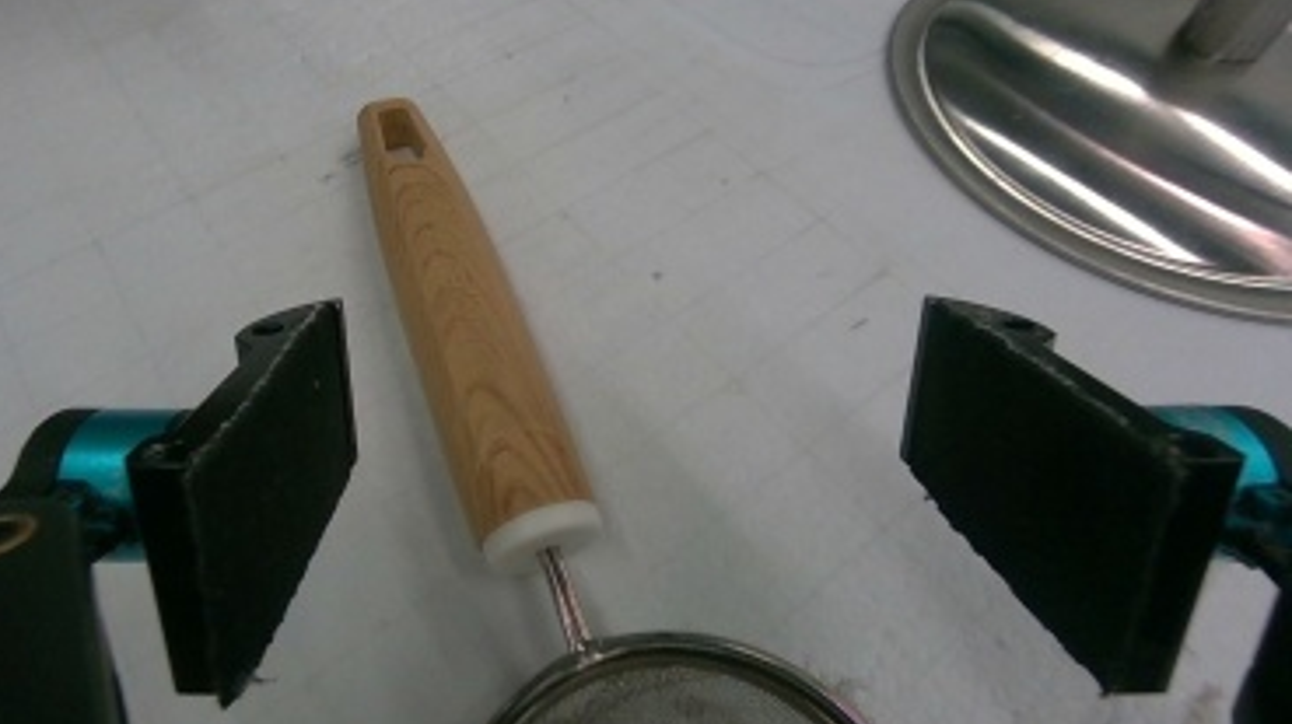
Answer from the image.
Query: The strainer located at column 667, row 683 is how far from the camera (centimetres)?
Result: 11.6 cm
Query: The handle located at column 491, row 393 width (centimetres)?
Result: 2.1 cm
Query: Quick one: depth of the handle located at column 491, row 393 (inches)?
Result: 5.2 in
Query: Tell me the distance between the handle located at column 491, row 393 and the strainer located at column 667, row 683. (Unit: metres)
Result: 0.054 m
